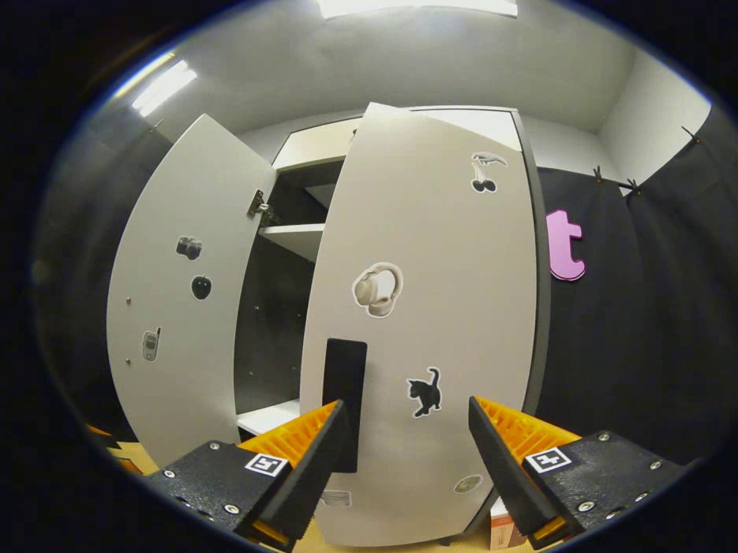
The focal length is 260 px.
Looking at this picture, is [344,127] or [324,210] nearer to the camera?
[344,127]

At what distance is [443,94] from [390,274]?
210.2 cm

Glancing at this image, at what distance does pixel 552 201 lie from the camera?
67.2 centimetres

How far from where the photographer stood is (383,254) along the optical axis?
0.751ft

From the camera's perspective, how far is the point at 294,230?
0.44m

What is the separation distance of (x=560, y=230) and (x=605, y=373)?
1.815 ft

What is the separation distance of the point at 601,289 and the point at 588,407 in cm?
42.8

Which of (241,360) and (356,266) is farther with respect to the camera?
(241,360)

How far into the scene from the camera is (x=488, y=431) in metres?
0.09

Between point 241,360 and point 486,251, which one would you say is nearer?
point 486,251

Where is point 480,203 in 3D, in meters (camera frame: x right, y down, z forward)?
(0.121, -0.094, 0.247)

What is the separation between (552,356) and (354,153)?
29.66 inches

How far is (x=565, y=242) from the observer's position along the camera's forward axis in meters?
0.62

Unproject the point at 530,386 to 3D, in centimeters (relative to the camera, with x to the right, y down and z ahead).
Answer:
(15.9, 12.7, 19.2)

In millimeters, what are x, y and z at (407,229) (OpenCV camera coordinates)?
(36, -52, 235)

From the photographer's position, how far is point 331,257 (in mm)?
226

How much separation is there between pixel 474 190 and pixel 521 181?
0.271ft

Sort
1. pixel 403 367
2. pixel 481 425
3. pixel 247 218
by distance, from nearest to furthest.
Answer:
pixel 481 425 → pixel 403 367 → pixel 247 218

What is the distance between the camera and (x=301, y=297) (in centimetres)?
63.6

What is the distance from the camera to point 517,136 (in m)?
0.29

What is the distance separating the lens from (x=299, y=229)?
43.2 cm

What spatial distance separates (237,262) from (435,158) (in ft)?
1.25

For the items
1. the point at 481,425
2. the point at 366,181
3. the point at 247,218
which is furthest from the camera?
the point at 247,218
